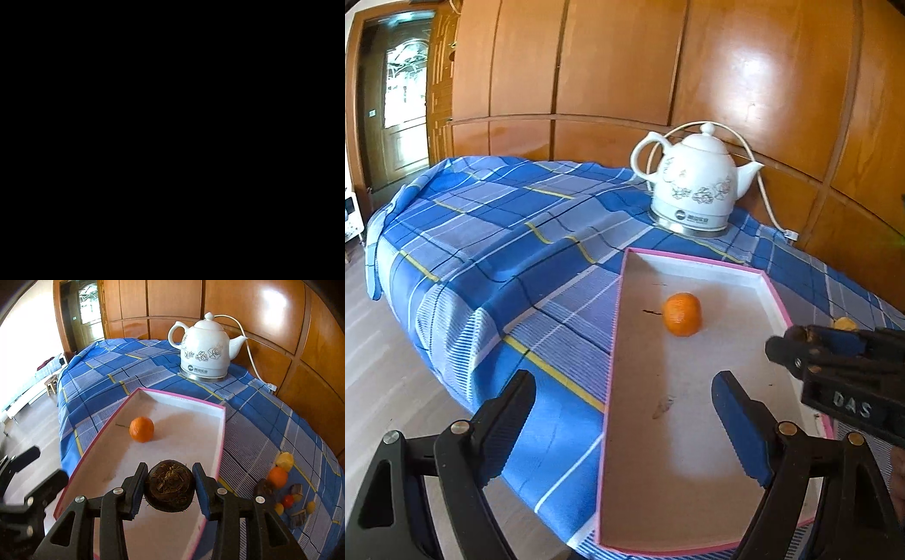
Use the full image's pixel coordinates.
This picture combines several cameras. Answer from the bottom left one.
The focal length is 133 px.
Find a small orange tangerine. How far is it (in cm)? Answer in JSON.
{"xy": [141, 429], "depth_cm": 19.5}
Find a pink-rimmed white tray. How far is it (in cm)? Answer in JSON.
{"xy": [222, 430], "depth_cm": 19.9}
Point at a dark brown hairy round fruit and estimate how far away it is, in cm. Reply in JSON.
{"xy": [170, 486], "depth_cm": 9.8}
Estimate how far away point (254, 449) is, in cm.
21.4
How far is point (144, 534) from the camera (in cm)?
13.1
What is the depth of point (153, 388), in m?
0.33
